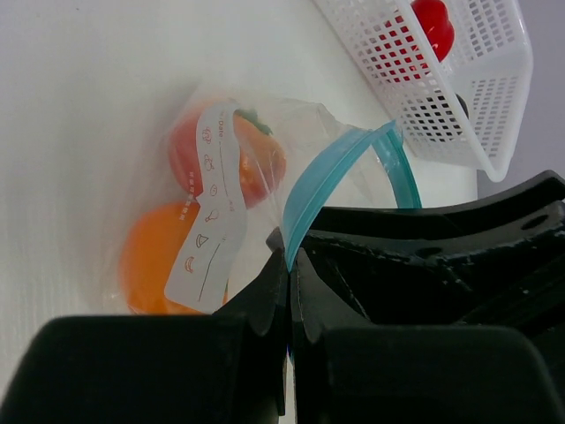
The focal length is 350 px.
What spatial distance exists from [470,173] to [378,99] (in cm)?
27.8

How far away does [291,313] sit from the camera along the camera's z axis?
0.266 feet

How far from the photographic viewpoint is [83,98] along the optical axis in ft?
0.743

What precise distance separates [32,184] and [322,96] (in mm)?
275

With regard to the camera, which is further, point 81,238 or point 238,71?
point 238,71

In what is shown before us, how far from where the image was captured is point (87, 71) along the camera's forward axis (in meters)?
0.229

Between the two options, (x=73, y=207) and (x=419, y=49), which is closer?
(x=73, y=207)

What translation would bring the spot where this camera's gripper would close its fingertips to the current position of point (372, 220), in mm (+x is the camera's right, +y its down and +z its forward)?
(42, -15, 24)

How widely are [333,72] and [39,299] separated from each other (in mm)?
339

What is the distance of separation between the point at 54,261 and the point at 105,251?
30 mm

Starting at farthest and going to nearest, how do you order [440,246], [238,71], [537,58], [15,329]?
[537,58]
[238,71]
[15,329]
[440,246]

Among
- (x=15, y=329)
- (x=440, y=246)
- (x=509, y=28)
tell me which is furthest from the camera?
(x=509, y=28)

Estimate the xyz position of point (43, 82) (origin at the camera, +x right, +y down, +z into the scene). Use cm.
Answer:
(-15.2, -8.1, 21.3)

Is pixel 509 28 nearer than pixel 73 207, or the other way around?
pixel 73 207

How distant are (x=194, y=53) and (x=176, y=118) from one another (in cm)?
5.9

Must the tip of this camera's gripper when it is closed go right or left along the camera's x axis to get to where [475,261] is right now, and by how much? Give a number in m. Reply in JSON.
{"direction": "right", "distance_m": 0.057}

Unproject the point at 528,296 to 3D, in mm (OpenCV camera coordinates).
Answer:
(70, 24, 98)

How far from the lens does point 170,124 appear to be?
26.4 centimetres

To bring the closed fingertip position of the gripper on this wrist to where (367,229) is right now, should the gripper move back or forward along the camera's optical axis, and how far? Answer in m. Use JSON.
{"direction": "forward", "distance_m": 0.025}

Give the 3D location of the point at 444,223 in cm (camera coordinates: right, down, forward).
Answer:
(7.3, 0.5, 15.9)

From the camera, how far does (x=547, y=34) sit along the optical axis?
56.3 cm

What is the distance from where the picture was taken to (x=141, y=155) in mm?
250

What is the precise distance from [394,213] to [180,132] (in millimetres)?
173

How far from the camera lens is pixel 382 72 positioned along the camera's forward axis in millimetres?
389

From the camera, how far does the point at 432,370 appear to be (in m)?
0.031

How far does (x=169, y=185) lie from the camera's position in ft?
0.859

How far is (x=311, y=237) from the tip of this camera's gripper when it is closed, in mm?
13
